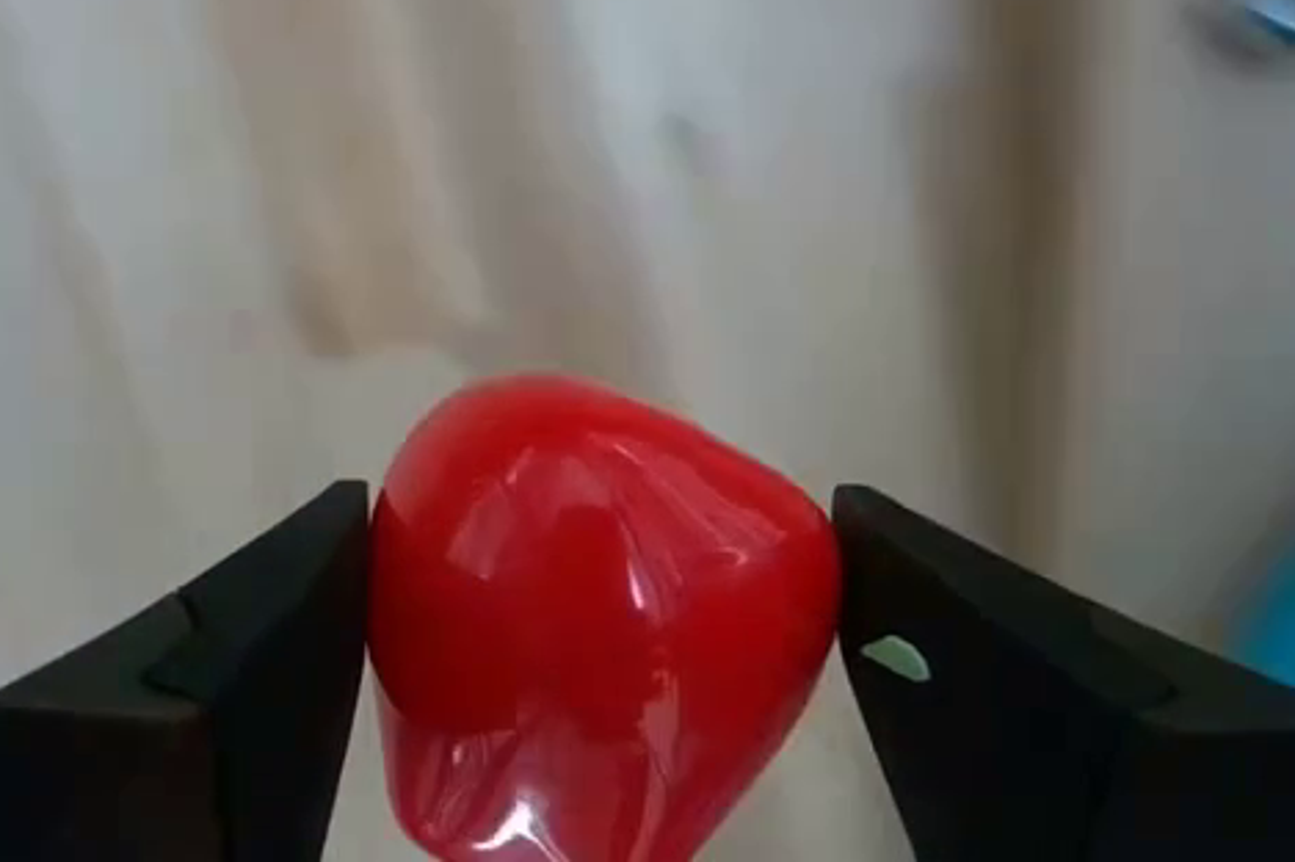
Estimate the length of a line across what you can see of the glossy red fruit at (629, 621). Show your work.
True size ~ 4.9 cm
Edges: (371, 614), (832, 627)
Size in pixels = sqrt((832 - 371)**2 + (627 - 614)**2) = 461 px
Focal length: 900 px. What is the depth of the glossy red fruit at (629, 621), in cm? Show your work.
Distance = focal length * true size / size in pixels = 900 * 4.9 / 461 = 9.6 cm
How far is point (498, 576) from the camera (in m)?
0.089
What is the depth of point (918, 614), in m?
0.083
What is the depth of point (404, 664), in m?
0.094
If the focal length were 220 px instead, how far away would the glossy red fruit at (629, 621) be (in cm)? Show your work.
Distance = focal length * true size / size in pixels = 220 * 4.9 / 461 = 2.3 cm
